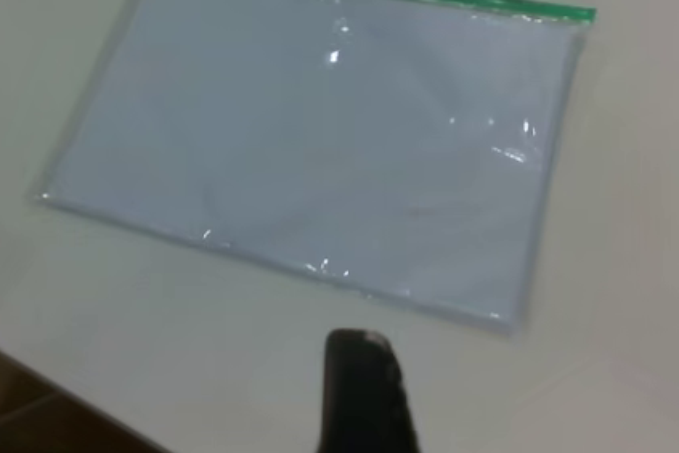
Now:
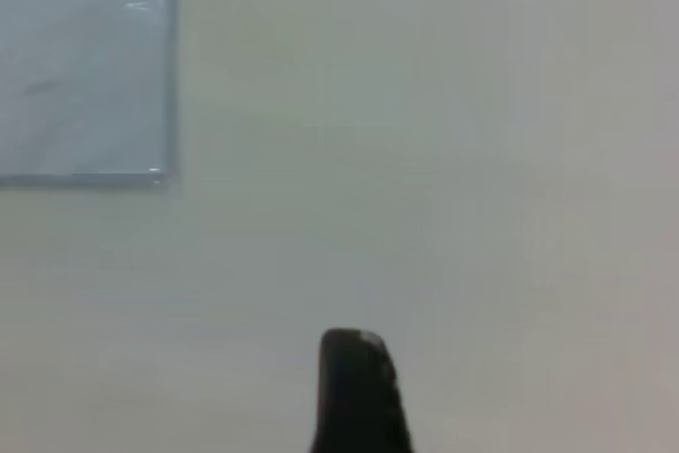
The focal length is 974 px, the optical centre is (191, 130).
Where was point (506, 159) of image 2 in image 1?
out of view
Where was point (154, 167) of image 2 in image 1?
[496, 313]
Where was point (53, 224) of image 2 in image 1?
[401, 343]
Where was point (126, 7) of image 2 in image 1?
[506, 154]
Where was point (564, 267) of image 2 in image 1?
out of view
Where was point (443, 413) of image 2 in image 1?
out of view
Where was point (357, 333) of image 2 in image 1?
on the gripper
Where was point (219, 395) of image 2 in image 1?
out of view
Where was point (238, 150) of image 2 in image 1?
[589, 319]
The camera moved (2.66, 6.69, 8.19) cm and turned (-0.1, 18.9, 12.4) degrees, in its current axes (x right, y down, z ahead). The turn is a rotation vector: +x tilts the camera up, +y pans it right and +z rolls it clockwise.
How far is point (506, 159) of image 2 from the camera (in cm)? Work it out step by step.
Same point in image 1: out of view, so can't triangulate
Estimated depth ≈ 54.6 cm
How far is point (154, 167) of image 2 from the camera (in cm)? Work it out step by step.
Same point in image 1: (496, 313)
Lens distortion: small
With the camera's turn undone = (496, 313) rotated by (0.1, -18.9, -12.4) degrees = (198, 270)
Parallax in y = 270 - 167 = 103 px
Pixels from centre = 270 - 130 = 140 px
Depth = (focal length × move down - pixels from centre × move ahead) / parallax = (974 × 6.69 - 140 × 8.19) / 103 = (6516.06 - 1146.6) / 103 = 5369.46 / 103 = 52.1 cm
